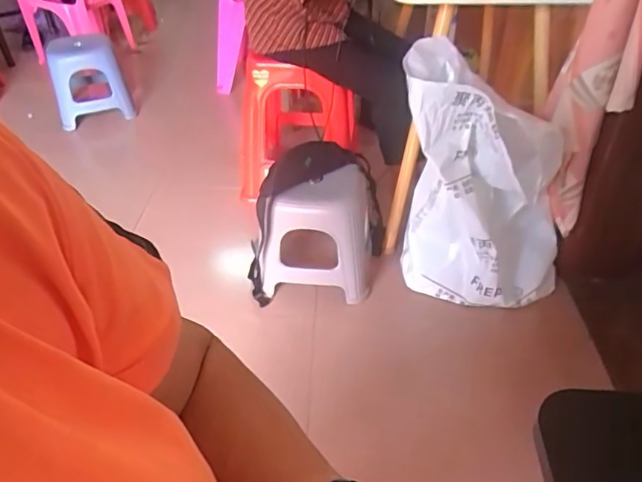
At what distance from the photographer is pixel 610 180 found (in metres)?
1.318

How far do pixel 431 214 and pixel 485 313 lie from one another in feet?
0.986

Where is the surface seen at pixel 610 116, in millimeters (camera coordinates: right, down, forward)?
(633, -271, 1153)

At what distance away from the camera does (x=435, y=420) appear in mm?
1276

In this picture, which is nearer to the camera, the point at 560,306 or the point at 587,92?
the point at 587,92

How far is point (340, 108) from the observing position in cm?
158.8

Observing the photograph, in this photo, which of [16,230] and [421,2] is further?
[421,2]

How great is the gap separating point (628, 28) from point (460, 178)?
1.502 feet

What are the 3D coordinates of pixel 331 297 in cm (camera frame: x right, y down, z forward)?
(2.9, 15.4, 144.1)

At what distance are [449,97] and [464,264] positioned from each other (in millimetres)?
476

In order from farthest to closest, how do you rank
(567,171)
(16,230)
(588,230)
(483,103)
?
(588,230) → (567,171) → (483,103) → (16,230)

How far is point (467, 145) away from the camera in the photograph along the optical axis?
126.5 cm

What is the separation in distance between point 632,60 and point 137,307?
1.227m

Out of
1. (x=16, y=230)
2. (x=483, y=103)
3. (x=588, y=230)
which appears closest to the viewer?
(x=16, y=230)

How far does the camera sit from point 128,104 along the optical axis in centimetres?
215.6

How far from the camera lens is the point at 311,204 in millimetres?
1300

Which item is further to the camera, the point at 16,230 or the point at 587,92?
the point at 587,92

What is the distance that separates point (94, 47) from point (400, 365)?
170.7cm

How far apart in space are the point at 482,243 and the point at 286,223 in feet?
1.621

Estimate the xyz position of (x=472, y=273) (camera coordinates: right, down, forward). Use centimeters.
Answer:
(40.0, 8.6, 139.1)

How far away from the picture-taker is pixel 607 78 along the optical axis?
1151mm

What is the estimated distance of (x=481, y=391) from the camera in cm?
122.6

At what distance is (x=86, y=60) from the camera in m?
2.108
